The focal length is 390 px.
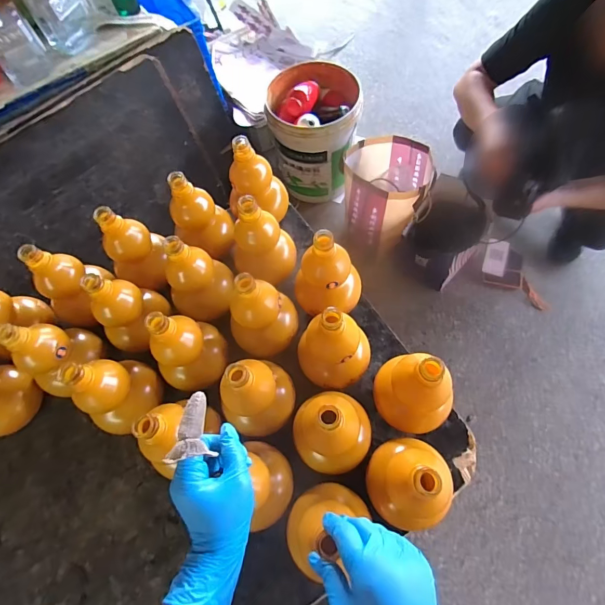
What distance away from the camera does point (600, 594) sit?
1.020m

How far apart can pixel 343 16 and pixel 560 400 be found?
7.728 ft

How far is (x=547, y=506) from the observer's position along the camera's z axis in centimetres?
109.5

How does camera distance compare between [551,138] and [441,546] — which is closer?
[551,138]

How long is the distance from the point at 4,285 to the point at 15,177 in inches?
13.18

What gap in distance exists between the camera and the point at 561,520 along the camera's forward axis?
108.1 centimetres

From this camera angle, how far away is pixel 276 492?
47.9 centimetres

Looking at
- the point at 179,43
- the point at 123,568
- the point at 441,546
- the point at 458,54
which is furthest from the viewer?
the point at 458,54

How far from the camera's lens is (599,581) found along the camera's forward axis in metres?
1.030

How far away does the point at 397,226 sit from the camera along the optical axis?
4.218 ft

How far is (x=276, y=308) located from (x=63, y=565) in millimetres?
451

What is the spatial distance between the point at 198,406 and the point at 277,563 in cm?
27.9

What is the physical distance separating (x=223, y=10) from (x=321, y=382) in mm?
2564

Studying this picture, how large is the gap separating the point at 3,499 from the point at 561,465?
4.386ft

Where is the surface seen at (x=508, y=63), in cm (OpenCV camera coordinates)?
(54.5, -63.2, 101.5)

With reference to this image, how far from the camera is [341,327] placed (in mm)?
462

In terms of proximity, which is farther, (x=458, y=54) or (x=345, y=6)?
(x=345, y=6)

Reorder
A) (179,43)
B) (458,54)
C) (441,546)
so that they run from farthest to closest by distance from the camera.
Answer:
(458,54), (179,43), (441,546)

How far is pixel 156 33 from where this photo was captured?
4.004ft

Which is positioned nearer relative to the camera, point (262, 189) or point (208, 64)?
point (262, 189)

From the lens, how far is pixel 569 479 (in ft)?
3.671

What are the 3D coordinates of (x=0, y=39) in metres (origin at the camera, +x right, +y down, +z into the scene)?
(-0.828, -0.721, 1.049)

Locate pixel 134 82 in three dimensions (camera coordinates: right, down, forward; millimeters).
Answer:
(-531, -696, 1210)
